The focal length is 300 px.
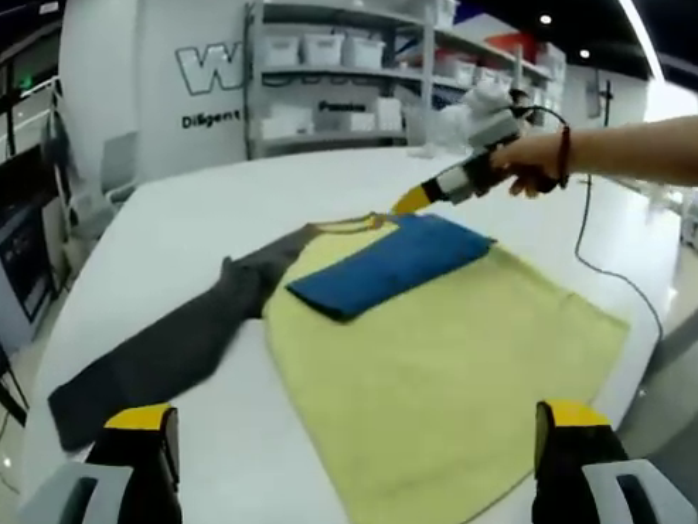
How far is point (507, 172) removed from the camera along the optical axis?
31.1cm

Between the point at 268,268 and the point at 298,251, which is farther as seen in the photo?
the point at 298,251

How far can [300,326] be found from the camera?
28.0 centimetres

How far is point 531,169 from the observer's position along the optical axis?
28.9 cm

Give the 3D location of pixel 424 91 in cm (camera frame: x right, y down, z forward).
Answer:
(66.1, -154.4, 234.2)

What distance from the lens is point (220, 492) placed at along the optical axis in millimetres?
138

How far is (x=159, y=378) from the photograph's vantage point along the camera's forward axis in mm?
212

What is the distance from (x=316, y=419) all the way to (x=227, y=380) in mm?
84

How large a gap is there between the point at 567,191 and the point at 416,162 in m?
0.56

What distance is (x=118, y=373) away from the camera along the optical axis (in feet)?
0.68

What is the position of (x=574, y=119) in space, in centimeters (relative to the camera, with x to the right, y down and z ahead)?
(381.5, -249.1, 364.5)

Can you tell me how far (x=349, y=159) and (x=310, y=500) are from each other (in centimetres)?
100.0

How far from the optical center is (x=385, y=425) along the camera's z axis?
19.0 cm

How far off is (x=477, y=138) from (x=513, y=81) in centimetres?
370.3

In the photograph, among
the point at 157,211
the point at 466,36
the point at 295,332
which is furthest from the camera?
the point at 466,36

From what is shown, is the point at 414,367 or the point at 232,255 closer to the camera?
the point at 414,367

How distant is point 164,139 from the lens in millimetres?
2054

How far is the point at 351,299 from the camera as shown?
1.014 ft

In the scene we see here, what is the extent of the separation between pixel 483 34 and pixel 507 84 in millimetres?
1069

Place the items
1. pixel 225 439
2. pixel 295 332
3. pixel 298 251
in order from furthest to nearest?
pixel 298 251
pixel 295 332
pixel 225 439

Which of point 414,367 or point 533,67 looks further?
point 533,67

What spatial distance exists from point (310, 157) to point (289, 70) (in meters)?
1.29

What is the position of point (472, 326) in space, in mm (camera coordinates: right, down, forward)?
(123, 64, 278)
